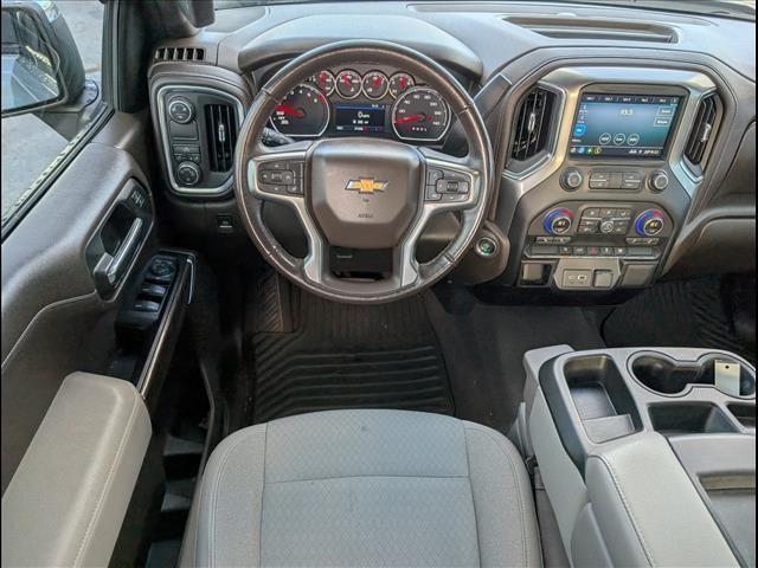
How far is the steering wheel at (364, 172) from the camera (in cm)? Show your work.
Opposite edges: (364, 41), (364, 303)
True span ≈ 39.8 cm
Span in the image = 303 - 41 = 262 px
Focal length ≈ 530 px
Depth = focal length · true span / span in the image = 530 · 39.8 / 262 = 80.5 cm
